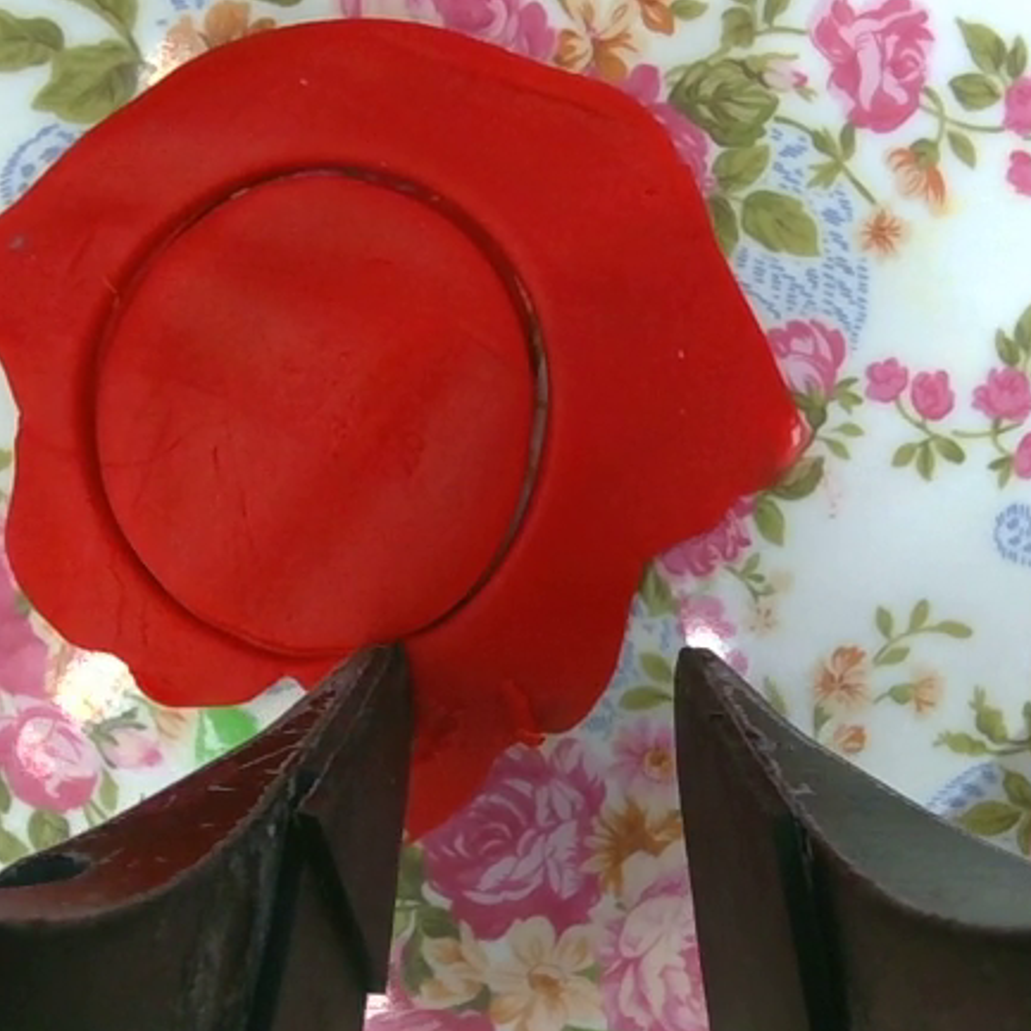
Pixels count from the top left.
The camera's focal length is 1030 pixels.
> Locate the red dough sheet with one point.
(x=639, y=358)
